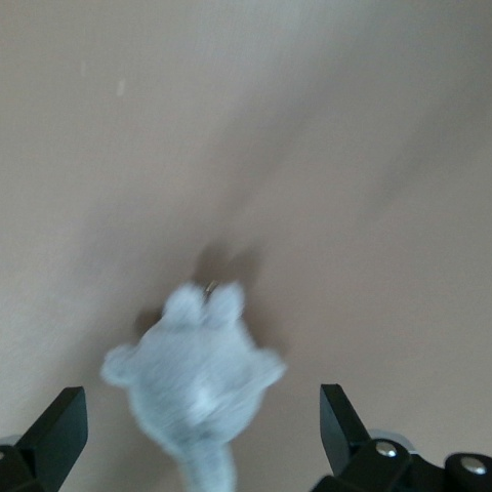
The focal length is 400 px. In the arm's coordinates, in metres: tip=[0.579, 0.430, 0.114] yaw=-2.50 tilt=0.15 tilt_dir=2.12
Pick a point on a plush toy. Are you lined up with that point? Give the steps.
Plush toy: pixel (197, 376)
Where the gripper would land: (212, 313)
Error right in the picture ≈ -0.008 m
Error up in the picture ≈ -0.024 m
Picture right, in the arm's axes = (cos(yaw), sin(yaw)) = (cos(-2.50), sin(-2.50)) = (-0.801, -0.598)
Picture up, in the arm's axes = (-sin(yaw), cos(yaw)) = (0.598, -0.801)
Move = error right × picture right + error up × picture up = -0.008 × (-0.801, -0.598) + (-0.024) × (0.598, -0.801) = (-0.008, 0.024) m
Goal = tip + move = (0.579, 0.430) + (-0.008, 0.024) = (0.571, 0.454) m
Distance to move = √((-0.008)² + 0.024²) = 0.025 m
Lined up (within 0.02 m)? 0.025 ≥ 0.02, so no
